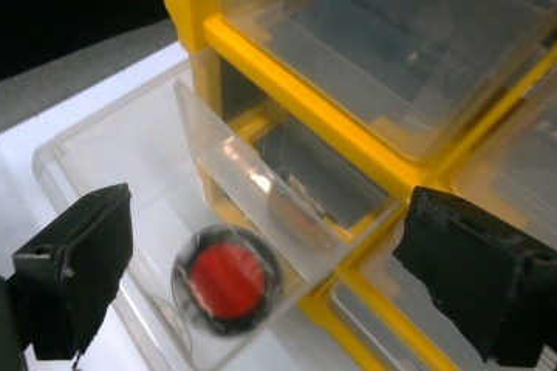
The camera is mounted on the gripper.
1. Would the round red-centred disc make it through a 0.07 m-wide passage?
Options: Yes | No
Yes
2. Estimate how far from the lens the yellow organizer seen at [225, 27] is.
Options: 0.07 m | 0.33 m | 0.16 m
0.16 m
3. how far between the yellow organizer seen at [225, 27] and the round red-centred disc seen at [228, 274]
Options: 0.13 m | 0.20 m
0.13 m
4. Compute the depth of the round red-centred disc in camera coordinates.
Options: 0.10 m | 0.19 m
0.19 m
